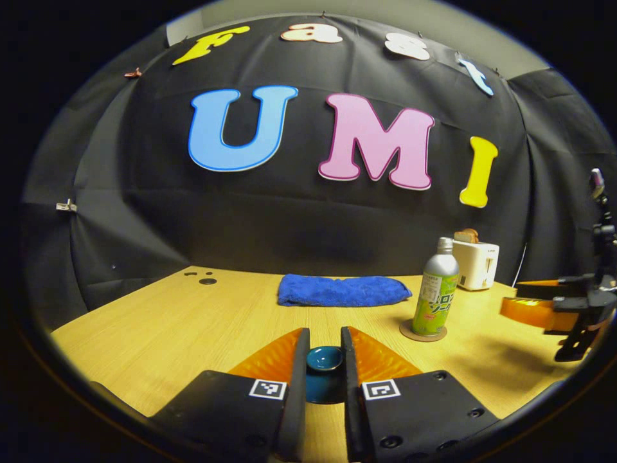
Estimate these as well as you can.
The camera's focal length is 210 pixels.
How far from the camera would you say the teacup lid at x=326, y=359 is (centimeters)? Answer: Approximately 10.2 centimeters.
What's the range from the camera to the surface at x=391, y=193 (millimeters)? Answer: That's 579 millimeters.
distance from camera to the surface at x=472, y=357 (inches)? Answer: 7.0 inches.
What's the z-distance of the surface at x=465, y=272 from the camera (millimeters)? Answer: 497 millimeters or so.
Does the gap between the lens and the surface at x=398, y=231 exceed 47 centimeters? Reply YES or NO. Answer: YES
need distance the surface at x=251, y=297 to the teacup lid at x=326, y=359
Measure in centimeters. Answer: approx 39.9 centimeters
